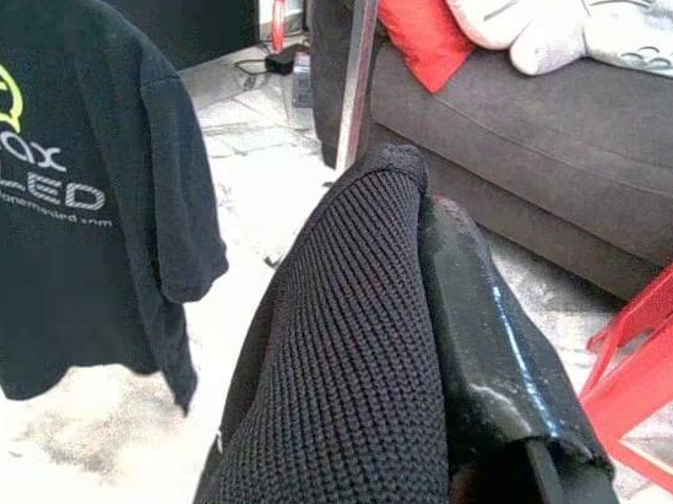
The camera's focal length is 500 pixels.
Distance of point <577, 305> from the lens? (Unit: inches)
44
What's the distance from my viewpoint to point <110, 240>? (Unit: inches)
20
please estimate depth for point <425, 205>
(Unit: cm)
9
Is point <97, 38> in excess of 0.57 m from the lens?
no
